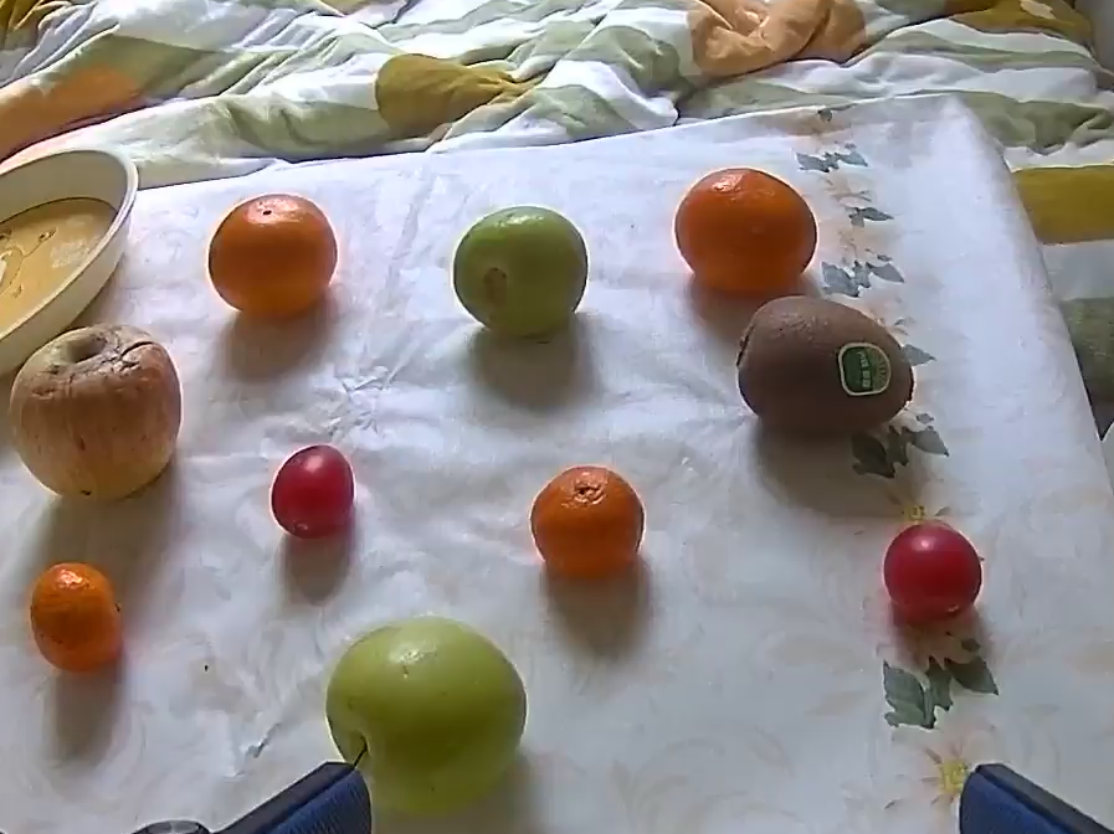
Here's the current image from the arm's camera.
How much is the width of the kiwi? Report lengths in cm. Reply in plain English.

About 6.0 cm across.

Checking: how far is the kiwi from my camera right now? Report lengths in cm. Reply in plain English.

It's 30.3 cm away.

